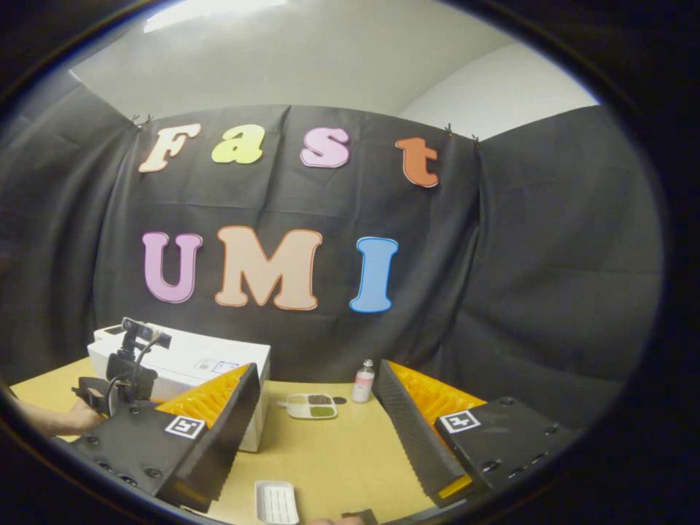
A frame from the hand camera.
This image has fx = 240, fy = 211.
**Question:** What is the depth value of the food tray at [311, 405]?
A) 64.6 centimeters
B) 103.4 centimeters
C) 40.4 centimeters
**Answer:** A) 64.6 centimeters

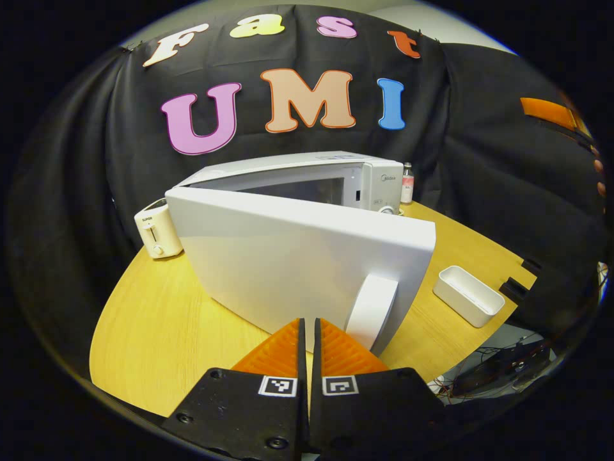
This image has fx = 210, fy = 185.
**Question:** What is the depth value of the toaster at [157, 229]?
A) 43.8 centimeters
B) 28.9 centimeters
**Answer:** A) 43.8 centimeters

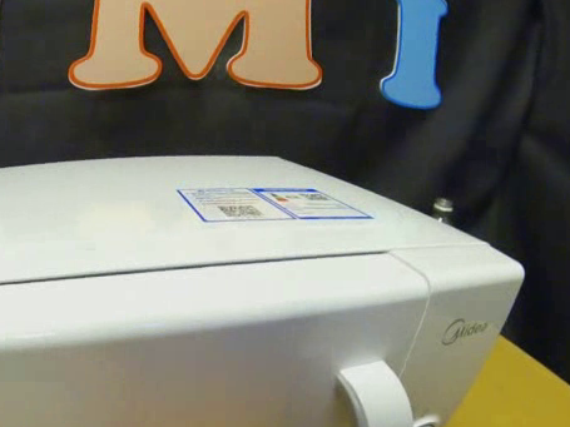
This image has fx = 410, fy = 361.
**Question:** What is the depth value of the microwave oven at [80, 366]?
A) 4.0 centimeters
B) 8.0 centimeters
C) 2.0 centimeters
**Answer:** B) 8.0 centimeters

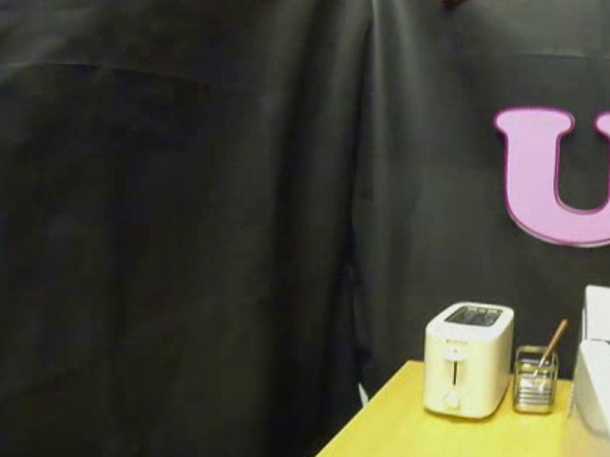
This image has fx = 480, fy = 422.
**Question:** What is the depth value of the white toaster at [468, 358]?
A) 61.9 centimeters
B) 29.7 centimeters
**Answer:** A) 61.9 centimeters

